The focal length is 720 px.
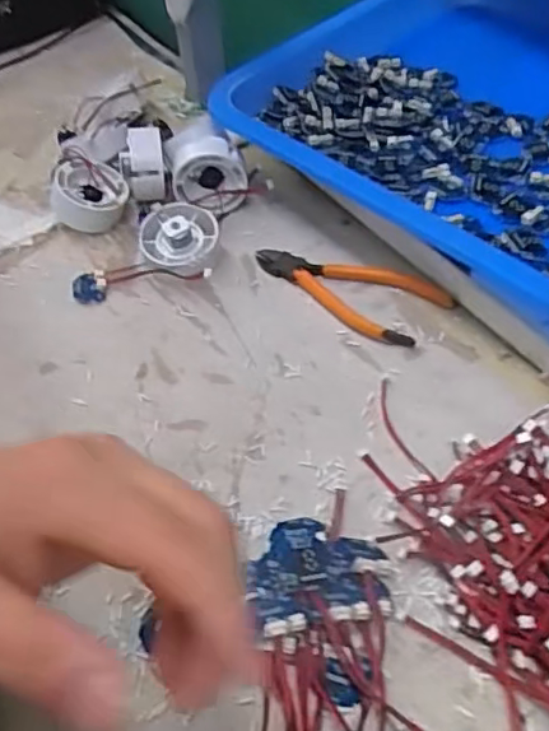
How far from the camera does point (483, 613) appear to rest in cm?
33.2

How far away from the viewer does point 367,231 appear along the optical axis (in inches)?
20.20

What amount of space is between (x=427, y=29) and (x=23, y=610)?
0.60 m

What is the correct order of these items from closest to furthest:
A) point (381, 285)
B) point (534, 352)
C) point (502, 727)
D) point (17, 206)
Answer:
1. point (502, 727)
2. point (534, 352)
3. point (381, 285)
4. point (17, 206)

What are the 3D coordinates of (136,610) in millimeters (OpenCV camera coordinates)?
(-66, 116, 351)

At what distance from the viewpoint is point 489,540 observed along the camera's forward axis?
352 mm

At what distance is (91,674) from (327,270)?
1.158 feet

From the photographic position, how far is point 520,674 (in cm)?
32.2

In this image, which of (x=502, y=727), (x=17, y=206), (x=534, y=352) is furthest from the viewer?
(x=17, y=206)

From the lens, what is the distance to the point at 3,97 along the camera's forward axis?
70.9cm

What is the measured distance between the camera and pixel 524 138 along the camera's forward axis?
1.666 feet

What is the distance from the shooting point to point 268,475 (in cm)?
39.8

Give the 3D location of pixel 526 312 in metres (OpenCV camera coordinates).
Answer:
(0.144, -0.031, 0.414)

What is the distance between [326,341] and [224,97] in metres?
0.21

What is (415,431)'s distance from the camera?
0.41m

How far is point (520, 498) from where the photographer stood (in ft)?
1.18

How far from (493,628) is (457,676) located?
2.6cm

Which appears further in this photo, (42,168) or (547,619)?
(42,168)

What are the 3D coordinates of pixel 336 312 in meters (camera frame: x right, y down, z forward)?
(0.040, -0.035, 0.468)

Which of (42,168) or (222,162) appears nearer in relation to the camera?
(222,162)

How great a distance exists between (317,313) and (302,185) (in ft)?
0.43

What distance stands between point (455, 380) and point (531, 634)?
149 mm

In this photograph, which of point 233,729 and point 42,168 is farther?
point 42,168
